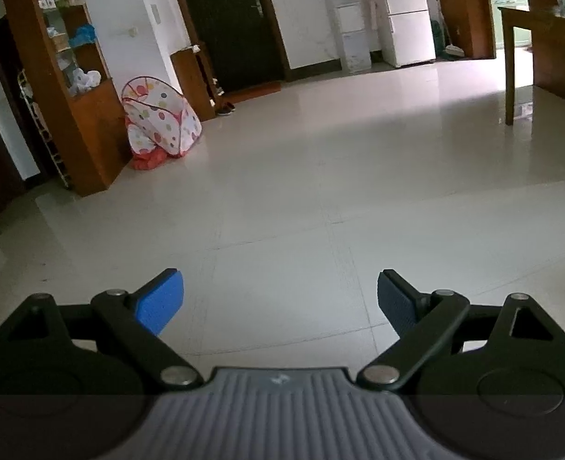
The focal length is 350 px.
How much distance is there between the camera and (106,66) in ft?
9.60

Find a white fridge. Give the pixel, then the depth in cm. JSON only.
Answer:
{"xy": [401, 3], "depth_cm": 287.9}

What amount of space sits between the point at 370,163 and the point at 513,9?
51.25 inches

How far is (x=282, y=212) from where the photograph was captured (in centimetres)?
179.0

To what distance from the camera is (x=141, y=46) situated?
2.86m

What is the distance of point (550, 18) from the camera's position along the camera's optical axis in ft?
3.60

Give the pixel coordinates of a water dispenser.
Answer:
(343, 21)

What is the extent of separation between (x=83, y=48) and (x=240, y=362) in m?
3.33

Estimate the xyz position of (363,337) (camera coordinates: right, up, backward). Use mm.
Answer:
(266, -359, -1095)

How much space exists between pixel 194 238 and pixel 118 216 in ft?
2.79

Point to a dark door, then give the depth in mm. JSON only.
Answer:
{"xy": [227, 12], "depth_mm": 3440}

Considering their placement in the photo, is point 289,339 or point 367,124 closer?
point 289,339

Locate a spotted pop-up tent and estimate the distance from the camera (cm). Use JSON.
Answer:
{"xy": [160, 123], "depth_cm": 275.3}

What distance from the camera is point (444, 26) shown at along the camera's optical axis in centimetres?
330.8

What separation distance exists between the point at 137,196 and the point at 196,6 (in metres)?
2.54

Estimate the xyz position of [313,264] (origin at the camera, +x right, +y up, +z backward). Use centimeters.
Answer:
(12.8, -14.4, -143.3)

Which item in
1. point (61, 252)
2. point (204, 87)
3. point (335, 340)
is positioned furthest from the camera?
point (204, 87)

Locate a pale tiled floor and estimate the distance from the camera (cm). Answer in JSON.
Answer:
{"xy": [320, 161], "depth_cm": 213.0}

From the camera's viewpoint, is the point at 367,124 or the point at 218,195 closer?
the point at 218,195

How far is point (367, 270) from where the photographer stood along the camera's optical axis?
4.350ft

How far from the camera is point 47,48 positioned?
2.12 metres

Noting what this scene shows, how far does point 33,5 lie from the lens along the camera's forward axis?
1.86 m
